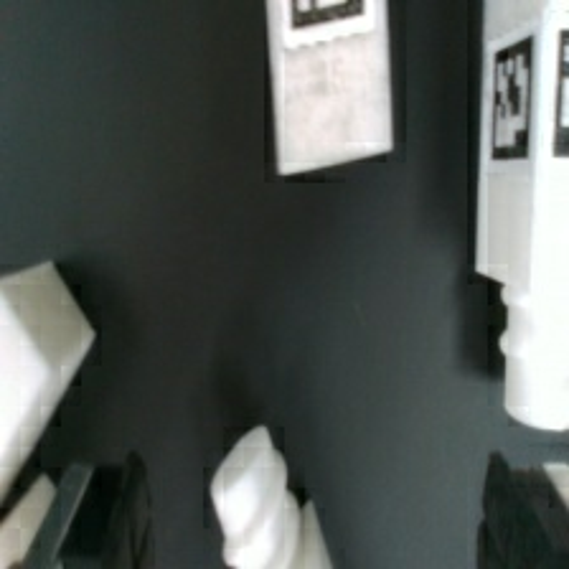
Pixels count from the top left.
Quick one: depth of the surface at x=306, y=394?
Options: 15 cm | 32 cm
15 cm
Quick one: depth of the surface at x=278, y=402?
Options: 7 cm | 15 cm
15 cm
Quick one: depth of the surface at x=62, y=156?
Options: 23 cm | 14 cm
14 cm
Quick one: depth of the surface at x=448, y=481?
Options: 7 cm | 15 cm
15 cm
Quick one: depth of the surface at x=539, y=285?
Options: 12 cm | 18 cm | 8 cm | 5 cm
12 cm
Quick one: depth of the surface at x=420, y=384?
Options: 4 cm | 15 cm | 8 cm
15 cm
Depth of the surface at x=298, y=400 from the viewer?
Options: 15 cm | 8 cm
15 cm
